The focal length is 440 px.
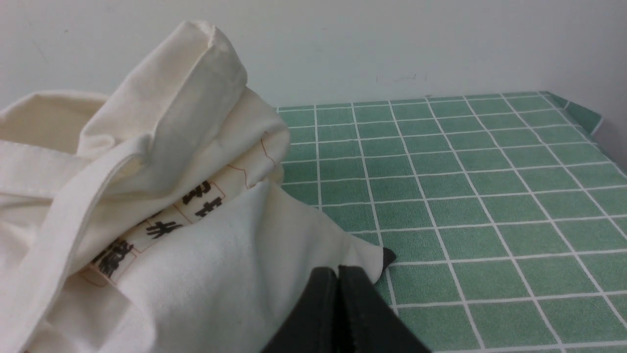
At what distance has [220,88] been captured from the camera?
0.255m

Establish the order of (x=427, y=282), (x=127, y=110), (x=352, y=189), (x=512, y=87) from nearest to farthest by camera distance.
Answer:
(x=127, y=110) < (x=427, y=282) < (x=352, y=189) < (x=512, y=87)

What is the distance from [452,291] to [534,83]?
0.387m

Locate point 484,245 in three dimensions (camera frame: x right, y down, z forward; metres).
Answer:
(0.130, 0.049, 0.359)

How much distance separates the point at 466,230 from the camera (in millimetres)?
376

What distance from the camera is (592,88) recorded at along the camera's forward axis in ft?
1.948

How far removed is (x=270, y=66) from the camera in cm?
56.2

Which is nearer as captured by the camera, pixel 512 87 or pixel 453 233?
pixel 453 233

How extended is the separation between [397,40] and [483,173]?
208 mm

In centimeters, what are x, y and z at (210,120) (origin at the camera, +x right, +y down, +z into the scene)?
(-6.2, -3.5, 24.6)

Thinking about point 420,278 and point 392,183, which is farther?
point 392,183

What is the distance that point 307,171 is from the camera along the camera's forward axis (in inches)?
18.23

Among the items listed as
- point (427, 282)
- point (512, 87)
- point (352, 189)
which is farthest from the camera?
point (512, 87)

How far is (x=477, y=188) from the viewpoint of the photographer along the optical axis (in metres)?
0.424

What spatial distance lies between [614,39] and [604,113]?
0.112 meters

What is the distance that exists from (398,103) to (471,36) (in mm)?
118

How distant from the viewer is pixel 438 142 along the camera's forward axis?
49.6 cm

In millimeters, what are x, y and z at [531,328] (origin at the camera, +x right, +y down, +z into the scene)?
(137, 94, 292)

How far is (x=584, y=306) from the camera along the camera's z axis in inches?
12.05

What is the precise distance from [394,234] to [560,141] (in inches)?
9.43

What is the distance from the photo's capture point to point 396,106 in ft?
1.902

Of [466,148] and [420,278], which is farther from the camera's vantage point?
[466,148]

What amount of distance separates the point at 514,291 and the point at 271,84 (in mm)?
389
